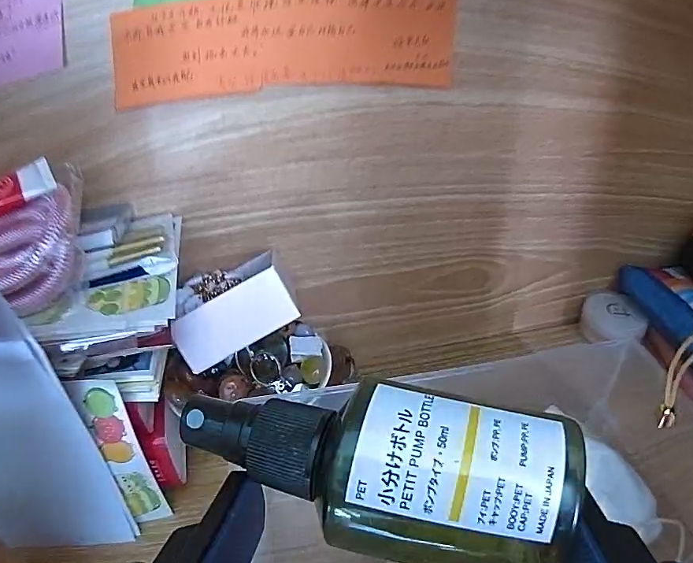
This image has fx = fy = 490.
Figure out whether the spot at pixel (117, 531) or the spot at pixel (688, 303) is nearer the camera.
the spot at pixel (117, 531)
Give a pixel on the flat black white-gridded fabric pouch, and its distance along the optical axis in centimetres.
I can't see the flat black white-gridded fabric pouch here.
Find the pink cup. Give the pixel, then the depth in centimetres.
I can't see the pink cup here.
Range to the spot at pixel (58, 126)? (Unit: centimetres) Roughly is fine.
about 25 centimeters
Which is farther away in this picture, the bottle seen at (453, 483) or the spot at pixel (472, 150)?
the spot at pixel (472, 150)
